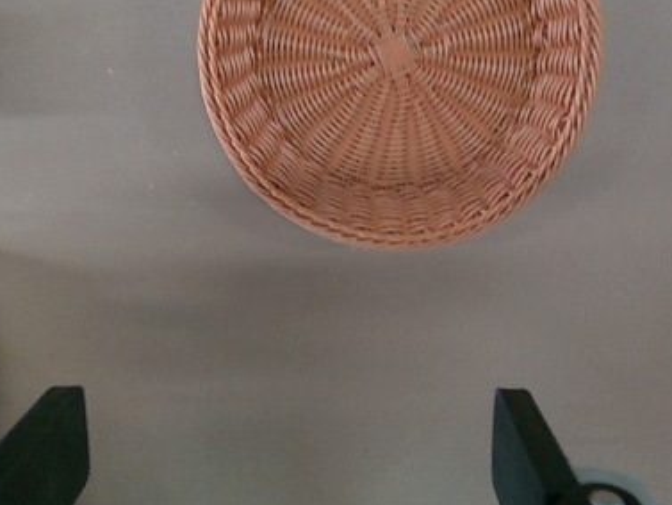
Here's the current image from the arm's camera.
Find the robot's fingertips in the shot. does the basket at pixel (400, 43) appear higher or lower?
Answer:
Higher.
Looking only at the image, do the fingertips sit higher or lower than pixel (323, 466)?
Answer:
Higher.
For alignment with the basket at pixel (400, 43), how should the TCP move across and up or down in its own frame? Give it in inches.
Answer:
Right by 2.2 inches and up by 3.6 inches.
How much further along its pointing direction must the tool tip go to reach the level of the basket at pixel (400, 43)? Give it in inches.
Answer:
15.6 inches.
